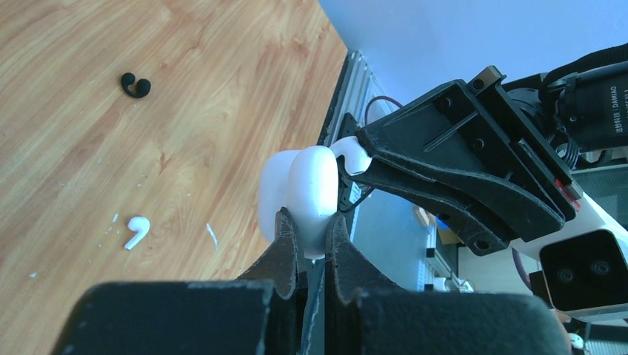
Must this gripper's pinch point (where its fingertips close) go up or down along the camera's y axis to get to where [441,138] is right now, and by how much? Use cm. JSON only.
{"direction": "up", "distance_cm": 4.0}

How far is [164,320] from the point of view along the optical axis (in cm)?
3.2

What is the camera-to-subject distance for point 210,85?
0.41m

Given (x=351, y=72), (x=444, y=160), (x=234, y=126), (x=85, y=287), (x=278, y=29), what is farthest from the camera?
(x=351, y=72)

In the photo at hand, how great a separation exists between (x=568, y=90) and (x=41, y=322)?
420mm

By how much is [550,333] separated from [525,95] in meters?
0.27

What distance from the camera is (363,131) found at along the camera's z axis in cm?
14.8

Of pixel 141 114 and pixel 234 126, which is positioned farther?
pixel 234 126

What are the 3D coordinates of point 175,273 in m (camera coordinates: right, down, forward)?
(-0.149, 0.096, 0.330)

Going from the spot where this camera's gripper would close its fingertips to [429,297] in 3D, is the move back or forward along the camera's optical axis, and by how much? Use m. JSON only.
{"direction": "back", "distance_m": 0.115}

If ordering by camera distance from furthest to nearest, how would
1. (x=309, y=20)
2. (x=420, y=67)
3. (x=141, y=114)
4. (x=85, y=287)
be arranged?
(x=420, y=67) > (x=309, y=20) > (x=141, y=114) > (x=85, y=287)

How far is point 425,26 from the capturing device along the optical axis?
70.7 cm

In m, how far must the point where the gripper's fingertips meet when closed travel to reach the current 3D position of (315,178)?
0.02

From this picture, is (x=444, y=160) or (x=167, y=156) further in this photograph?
(x=167, y=156)

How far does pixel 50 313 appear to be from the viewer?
0.25 m

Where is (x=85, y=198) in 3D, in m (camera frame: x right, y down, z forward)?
(-0.205, 0.016, 0.277)

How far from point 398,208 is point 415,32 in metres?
0.42

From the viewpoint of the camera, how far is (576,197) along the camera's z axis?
17.4 cm

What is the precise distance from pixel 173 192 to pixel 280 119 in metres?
0.22

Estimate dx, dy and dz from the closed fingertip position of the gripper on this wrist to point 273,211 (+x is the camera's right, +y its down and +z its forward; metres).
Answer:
(-0.021, -0.002, 0.008)

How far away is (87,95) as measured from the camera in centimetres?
29.1

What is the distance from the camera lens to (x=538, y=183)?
6.78 inches

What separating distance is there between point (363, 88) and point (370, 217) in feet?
1.05

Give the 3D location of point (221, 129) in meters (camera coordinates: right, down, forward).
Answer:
(-0.126, -0.065, 0.411)

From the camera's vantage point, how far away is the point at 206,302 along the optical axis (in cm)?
3.3

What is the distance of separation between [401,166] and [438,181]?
2.4 centimetres

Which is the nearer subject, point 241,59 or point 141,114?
point 141,114
